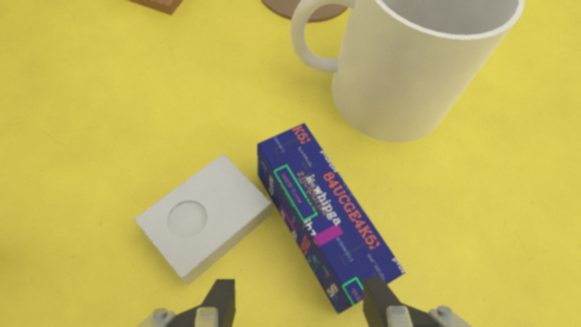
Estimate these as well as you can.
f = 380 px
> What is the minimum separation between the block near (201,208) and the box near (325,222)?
5 mm
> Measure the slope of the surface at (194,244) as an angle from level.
0°
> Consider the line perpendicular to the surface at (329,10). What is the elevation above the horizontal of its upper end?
89°
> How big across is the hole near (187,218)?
23 mm
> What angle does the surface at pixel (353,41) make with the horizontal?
90°
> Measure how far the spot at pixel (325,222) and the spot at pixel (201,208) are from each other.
76 mm
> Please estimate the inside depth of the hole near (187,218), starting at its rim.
3 mm
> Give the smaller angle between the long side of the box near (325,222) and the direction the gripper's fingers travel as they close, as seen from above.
61°
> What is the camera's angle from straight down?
28°
